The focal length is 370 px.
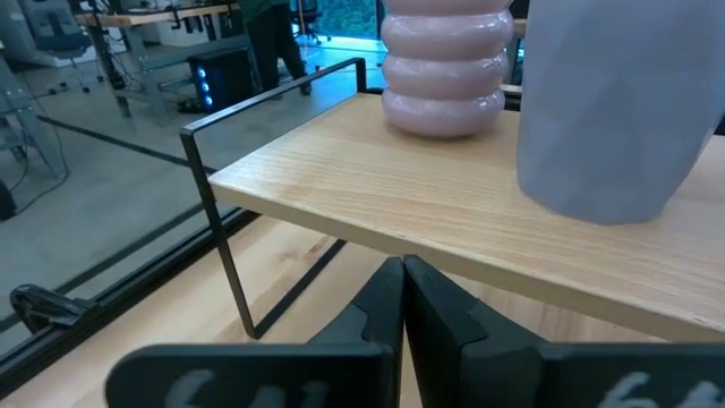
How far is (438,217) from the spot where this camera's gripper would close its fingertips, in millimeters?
82

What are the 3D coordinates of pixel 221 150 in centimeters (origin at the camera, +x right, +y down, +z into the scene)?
(-105.2, -41.6, 265.9)

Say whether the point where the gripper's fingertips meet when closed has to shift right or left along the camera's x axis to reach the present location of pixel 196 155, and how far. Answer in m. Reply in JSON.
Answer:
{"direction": "left", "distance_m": 0.104}

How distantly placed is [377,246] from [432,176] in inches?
2.54

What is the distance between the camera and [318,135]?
27.4 centimetres

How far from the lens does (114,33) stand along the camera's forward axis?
124.58 inches

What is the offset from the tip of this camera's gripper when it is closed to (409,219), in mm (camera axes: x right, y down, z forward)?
(12, -13, 75)

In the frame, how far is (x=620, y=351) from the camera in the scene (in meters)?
0.035

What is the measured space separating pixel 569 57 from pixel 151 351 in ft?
0.546

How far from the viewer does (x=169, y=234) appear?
1869mm

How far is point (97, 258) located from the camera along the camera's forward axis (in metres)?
1.729

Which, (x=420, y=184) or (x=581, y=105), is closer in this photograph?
(x=581, y=105)

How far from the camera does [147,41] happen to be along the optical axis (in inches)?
126.22

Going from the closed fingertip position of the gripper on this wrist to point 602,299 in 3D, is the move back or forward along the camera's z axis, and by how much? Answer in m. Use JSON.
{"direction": "forward", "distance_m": 0.031}

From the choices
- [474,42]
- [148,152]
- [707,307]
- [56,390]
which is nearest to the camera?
[707,307]

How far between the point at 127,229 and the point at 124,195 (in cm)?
40.3

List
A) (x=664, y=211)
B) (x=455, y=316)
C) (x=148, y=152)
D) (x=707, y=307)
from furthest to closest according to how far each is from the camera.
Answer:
(x=148, y=152)
(x=664, y=211)
(x=707, y=307)
(x=455, y=316)

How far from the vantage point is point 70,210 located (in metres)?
2.087

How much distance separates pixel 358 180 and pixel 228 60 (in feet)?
11.087

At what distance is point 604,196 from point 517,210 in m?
0.039

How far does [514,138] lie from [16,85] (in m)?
3.114

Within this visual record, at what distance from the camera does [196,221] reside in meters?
1.954

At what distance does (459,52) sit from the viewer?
22.3 cm

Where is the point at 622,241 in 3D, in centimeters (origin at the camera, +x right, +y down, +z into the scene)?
(11.6, 1.6, 16.5)

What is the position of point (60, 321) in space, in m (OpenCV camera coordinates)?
(-0.245, 0.091, 0.291)

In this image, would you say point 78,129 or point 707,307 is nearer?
point 707,307

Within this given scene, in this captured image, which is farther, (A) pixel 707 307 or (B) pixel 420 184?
(B) pixel 420 184
